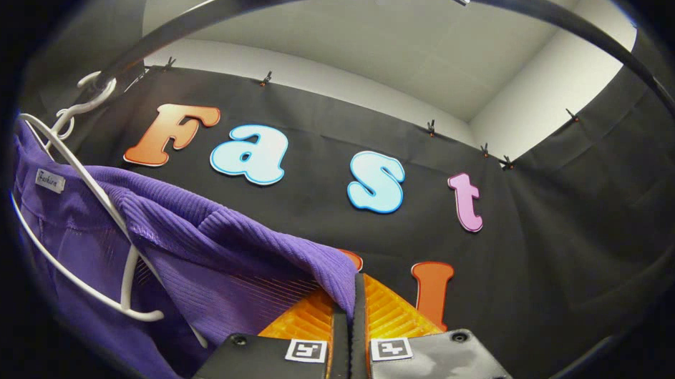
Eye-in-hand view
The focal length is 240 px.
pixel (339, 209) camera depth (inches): 25.4
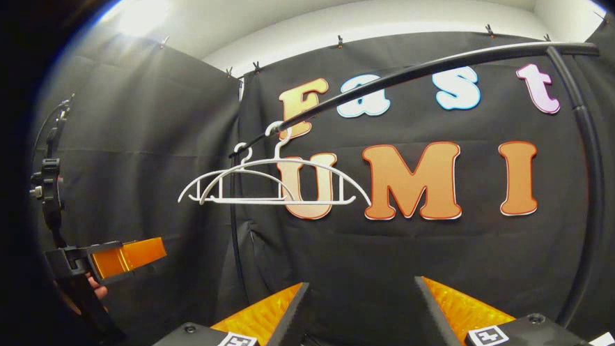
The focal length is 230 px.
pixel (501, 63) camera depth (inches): 22.4
